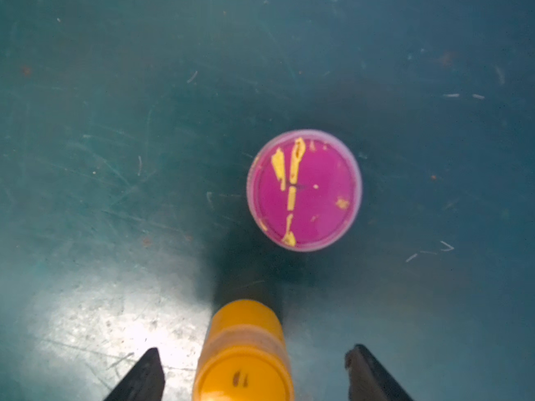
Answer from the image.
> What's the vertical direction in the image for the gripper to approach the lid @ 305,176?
up
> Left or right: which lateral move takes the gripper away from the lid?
left
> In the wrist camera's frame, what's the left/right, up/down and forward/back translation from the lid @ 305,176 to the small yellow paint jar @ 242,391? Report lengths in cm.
1.8 left, then 6.2 down, then 0.5 forward
